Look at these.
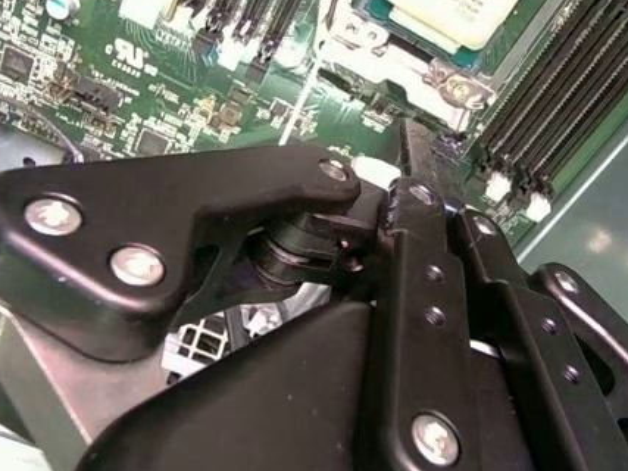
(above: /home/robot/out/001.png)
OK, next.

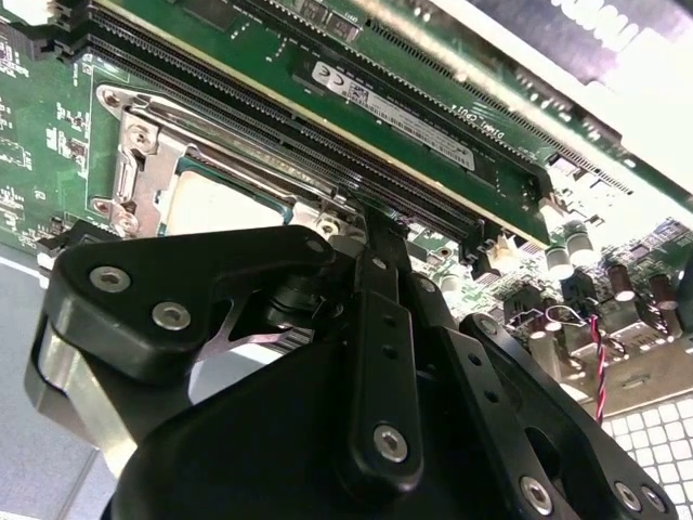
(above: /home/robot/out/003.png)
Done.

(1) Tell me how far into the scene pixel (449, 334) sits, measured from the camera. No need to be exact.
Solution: 98 mm
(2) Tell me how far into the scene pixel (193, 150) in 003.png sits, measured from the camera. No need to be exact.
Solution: 141 mm
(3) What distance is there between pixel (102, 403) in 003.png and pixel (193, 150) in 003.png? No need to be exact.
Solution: 98 mm
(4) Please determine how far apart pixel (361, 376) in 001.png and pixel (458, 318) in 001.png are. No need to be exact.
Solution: 19 mm
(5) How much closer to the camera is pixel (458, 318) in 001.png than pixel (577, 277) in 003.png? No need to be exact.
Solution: 74 mm
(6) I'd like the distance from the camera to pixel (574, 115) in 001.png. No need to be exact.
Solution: 218 mm
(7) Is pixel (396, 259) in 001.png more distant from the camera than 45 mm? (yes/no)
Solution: Yes
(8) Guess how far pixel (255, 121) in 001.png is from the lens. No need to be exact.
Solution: 239 mm
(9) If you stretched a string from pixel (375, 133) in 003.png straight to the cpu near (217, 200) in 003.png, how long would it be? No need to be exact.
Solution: 74 mm
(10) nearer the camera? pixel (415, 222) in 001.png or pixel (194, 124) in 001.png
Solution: Pixel (415, 222) in 001.png
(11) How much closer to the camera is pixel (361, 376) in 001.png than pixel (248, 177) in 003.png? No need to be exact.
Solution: 72 mm
